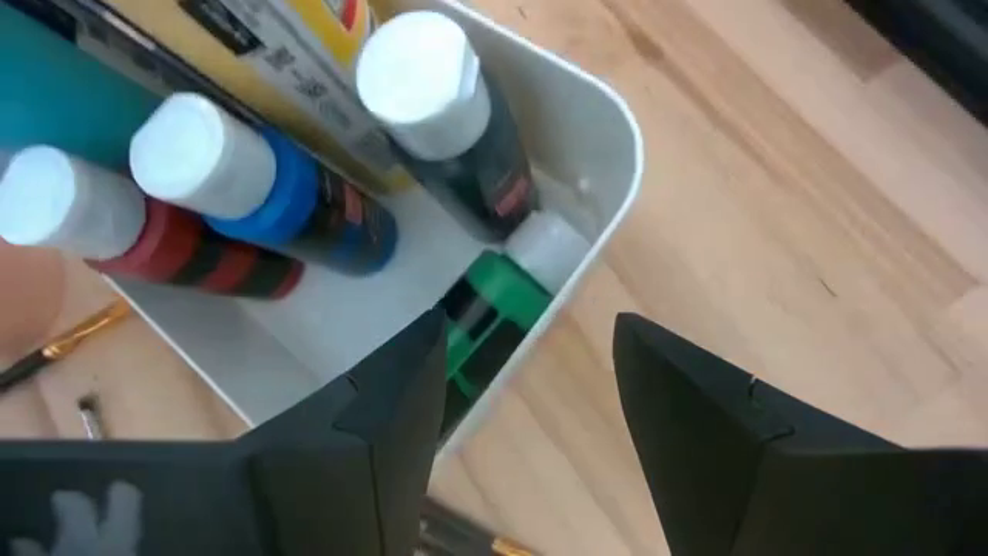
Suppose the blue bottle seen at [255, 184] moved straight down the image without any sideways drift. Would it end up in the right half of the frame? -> No.
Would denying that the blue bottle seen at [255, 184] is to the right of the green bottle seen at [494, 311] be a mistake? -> No.
